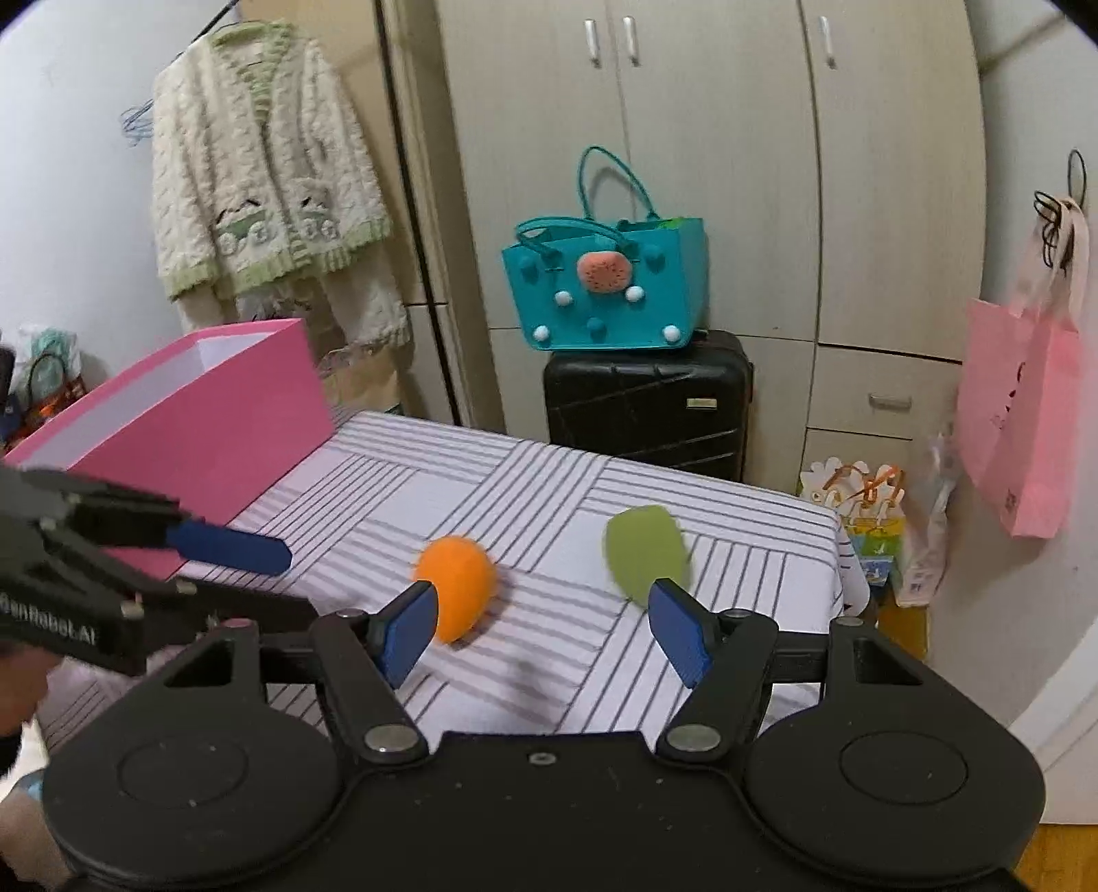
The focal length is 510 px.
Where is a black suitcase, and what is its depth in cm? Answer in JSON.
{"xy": [648, 402], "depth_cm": 79.7}
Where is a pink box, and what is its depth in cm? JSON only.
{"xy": [184, 419], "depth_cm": 28.0}
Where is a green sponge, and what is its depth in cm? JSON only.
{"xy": [645, 553], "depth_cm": 22.0}
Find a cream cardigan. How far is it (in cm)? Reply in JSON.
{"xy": [268, 198], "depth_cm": 82.4}
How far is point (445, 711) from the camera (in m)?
0.192
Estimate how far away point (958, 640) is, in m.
0.631
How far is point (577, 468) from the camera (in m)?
0.333
